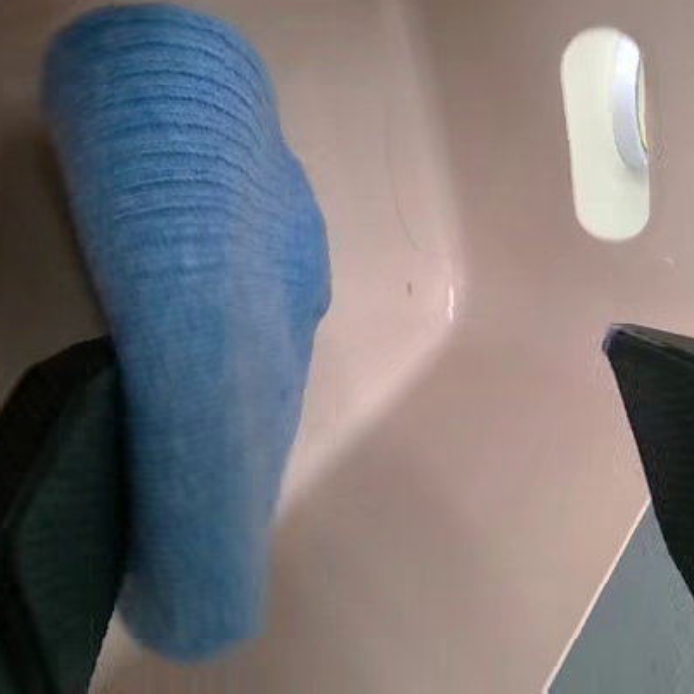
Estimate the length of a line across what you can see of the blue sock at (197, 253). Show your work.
True size ≈ 7.9 cm
Edges: (160, 4), (254, 630)
Apparent size = √((254 - 160)² + (630 - 4)²) = 633 px
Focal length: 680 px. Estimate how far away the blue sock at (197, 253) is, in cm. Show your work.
Depth = focal length · true size / apparent size = 680 · 7.9 / 633 = 8.5 cm
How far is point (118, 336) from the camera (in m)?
0.08
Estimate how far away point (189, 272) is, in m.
0.08
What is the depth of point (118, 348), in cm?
7.8
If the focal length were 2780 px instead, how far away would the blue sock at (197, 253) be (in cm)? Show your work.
Depth = focal length · true size / apparent size = 2780 · 7.9 / 633 = 34.7 cm
